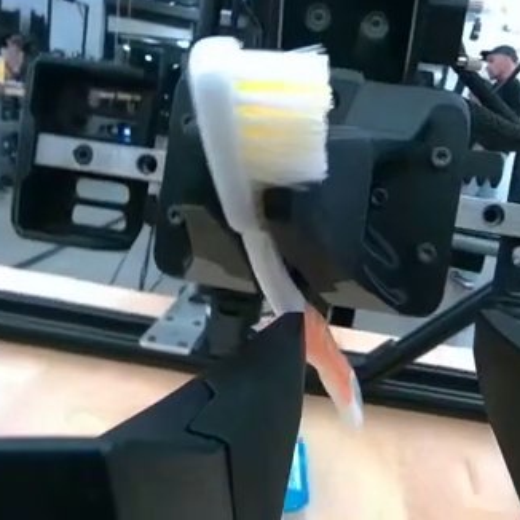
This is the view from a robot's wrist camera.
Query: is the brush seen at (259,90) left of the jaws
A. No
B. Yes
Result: B. Yes
